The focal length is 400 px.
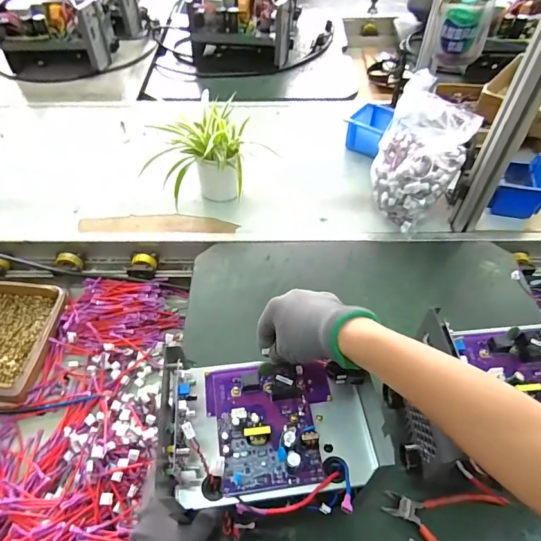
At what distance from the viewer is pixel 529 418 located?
24.9 centimetres

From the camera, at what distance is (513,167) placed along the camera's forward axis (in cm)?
89.2

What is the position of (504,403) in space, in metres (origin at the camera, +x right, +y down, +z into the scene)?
(0.157, 0.090, 0.263)

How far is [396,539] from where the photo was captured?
0.446m

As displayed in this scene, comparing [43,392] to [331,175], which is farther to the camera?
[331,175]

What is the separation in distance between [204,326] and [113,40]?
112.1 centimetres

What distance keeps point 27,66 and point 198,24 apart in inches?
21.06

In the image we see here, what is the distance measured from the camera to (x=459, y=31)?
0.519 m

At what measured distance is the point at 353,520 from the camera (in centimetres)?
45.5

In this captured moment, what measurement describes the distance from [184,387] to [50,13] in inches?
51.12

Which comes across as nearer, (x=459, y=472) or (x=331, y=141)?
(x=459, y=472)

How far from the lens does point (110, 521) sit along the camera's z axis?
0.516m

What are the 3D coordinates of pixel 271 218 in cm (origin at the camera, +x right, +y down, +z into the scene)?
(0.2, -10.3, 84.7)

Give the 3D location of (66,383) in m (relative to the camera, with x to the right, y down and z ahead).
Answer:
(-0.354, 0.199, 0.679)

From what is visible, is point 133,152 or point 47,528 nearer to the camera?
point 47,528

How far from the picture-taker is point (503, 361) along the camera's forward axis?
0.445 metres

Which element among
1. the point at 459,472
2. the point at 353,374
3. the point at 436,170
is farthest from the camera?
the point at 436,170

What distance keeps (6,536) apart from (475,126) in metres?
0.947

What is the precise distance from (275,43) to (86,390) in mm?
1050

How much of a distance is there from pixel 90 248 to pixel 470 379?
2.476 feet

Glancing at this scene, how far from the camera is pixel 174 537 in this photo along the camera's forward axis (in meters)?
0.387

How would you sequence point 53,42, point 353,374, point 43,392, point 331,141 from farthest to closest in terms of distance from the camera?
point 53,42 → point 331,141 → point 43,392 → point 353,374

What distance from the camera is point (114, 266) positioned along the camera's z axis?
81.8cm
